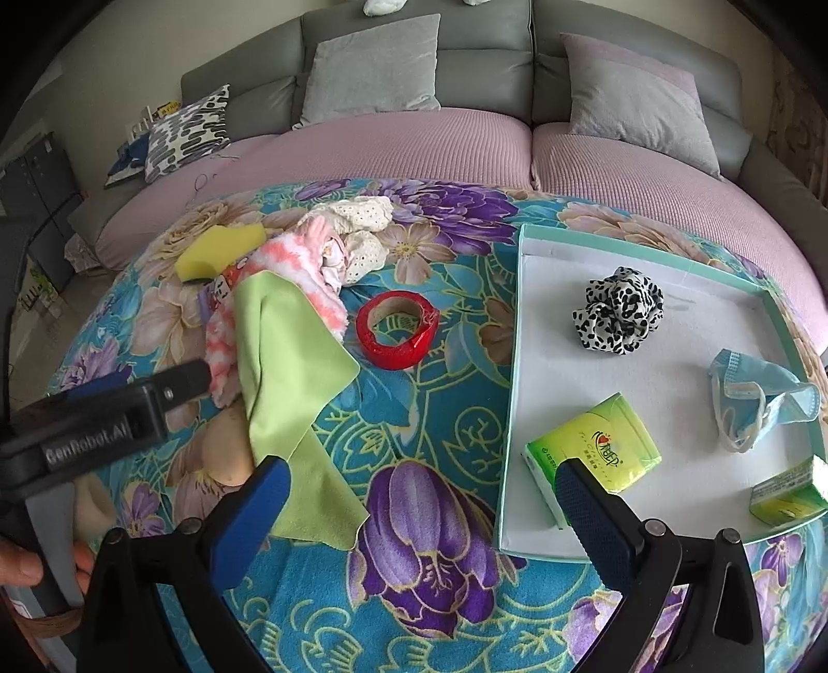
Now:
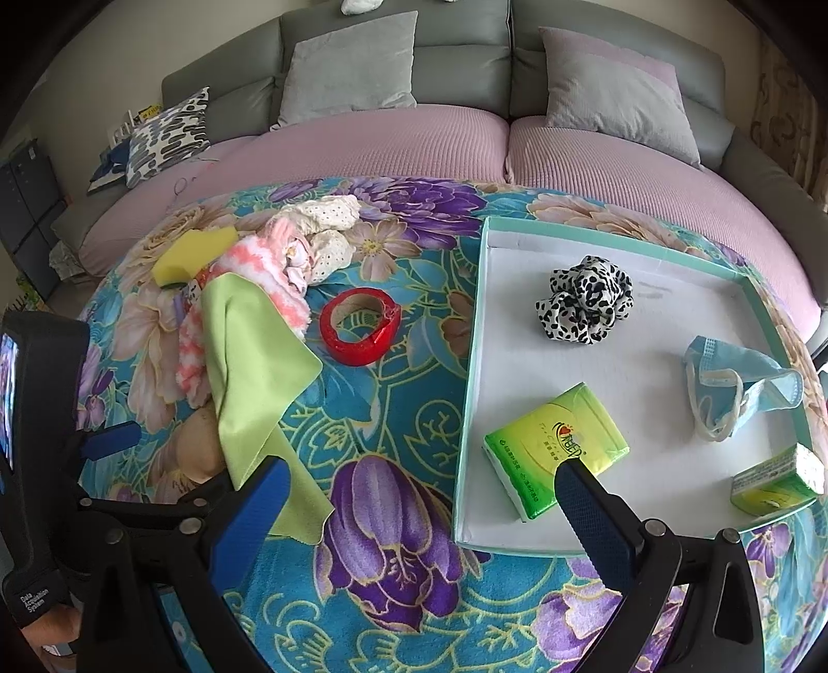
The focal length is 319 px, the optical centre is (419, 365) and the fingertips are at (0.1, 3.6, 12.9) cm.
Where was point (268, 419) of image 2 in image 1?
[301, 421]
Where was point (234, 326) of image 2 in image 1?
[269, 326]
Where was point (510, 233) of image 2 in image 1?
[544, 241]
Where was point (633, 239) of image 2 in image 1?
[659, 251]
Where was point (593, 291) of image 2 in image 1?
[629, 303]
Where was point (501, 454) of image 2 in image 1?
[543, 462]
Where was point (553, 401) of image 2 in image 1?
[591, 410]
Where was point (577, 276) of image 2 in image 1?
[613, 288]
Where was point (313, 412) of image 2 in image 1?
[349, 416]
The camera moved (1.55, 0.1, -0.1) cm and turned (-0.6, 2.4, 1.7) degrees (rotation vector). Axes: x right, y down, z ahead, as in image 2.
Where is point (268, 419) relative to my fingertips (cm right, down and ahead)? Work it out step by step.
Match in image 1: (301, 421)
Lens distortion: too large to triangulate
Estimated depth ~ 17.6 cm
Right of the camera ~ -9.2 cm
Down from the camera ~ 3.3 cm
From the fingertips = (right, down, depth) - fingertips = (-9.2, 3.3, 17.6) - (0.1, 3.6, 12.9) = (-9.3, -0.3, 4.7) cm
If I closed now, would that point be between the fingertips? no
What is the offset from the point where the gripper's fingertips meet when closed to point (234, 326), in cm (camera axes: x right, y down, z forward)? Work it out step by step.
Match in image 1: (269, 326)
Lens distortion: too large to triangulate
Estimated depth ~ 15.5 cm
Right of the camera ~ -10.3 cm
Down from the camera ~ -2.1 cm
From the fingertips = (right, down, depth) - fingertips = (-10.3, -2.1, 15.5) - (0.1, 3.6, 12.9) = (-10.4, -5.7, 2.6) cm
If I closed now, would that point be between the fingertips? no
